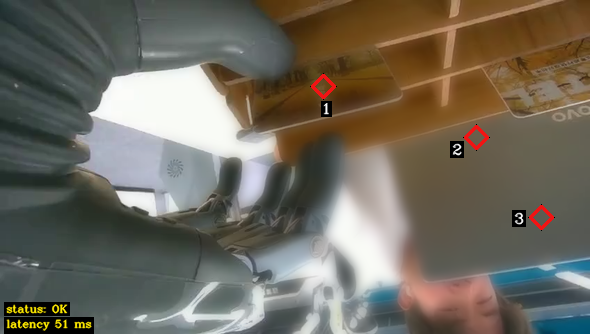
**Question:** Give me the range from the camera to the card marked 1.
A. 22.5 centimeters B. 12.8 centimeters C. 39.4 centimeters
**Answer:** B

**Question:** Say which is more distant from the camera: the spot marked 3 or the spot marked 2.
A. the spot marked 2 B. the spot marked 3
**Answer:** A

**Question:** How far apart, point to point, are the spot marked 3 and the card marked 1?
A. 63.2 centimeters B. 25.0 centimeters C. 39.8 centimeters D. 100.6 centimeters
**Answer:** B

